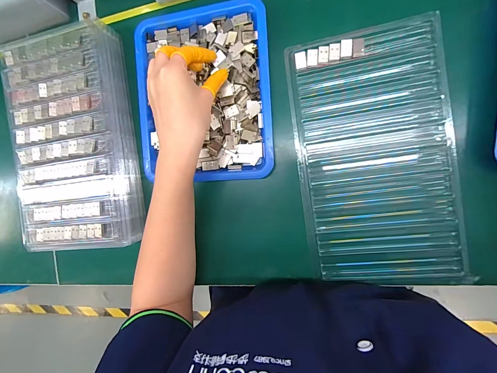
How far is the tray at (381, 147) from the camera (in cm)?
32.1
